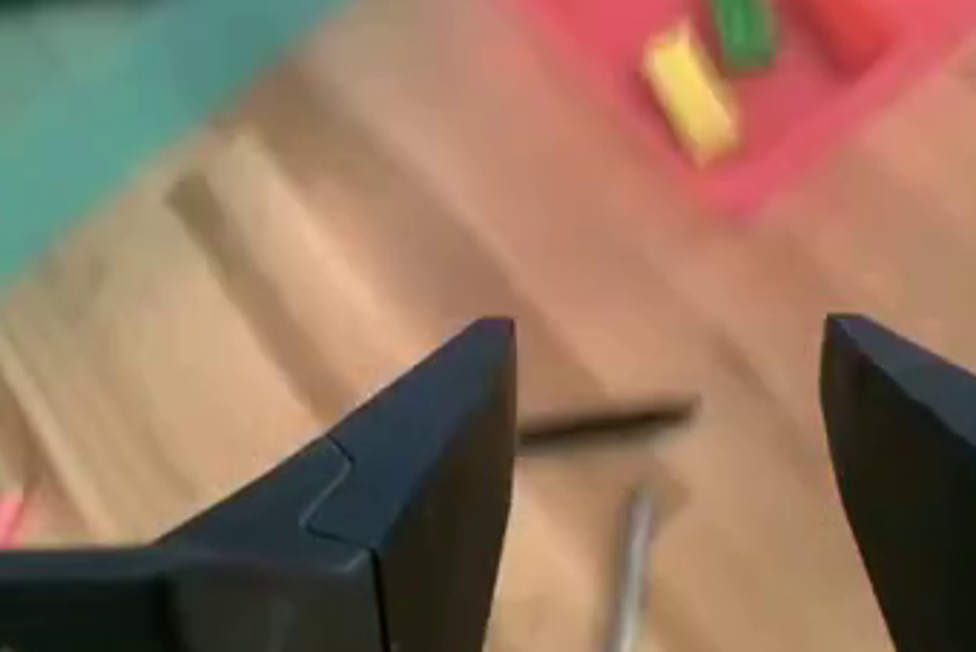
The gripper needs to line up with the red eraser at (833, 10); what side-to-side move does that take? Right: 8.3cm
how much further forward from the fingertips to the red eraser at (833, 10) 26.9cm
Estimate how much forward motion is left before the fingertips come level with the yellow eraser at (678, 73). 26.0cm
